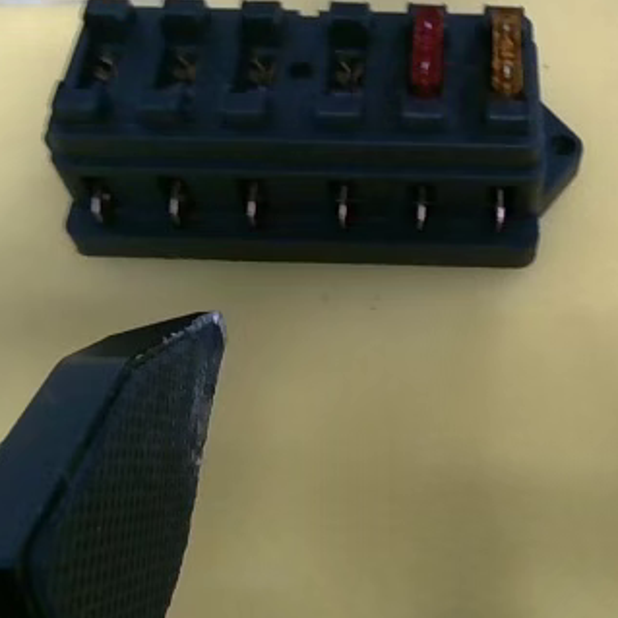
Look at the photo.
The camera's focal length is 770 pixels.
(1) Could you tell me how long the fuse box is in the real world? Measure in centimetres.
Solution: 10.2cm
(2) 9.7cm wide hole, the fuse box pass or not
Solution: Yes
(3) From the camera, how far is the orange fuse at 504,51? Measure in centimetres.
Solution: 13.8cm
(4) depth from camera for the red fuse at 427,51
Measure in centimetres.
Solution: 13.9cm
